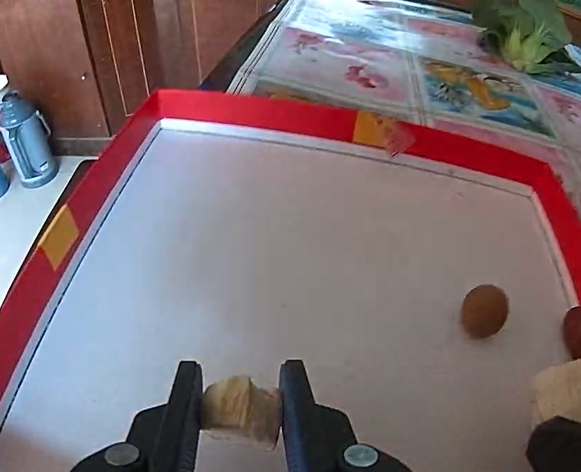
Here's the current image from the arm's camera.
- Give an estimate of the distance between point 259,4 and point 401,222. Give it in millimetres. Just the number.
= 1231
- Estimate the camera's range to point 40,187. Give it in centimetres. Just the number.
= 138.6
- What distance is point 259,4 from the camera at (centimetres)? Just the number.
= 120.8
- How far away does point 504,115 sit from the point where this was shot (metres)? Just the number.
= 0.343
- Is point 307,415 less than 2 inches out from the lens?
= No.
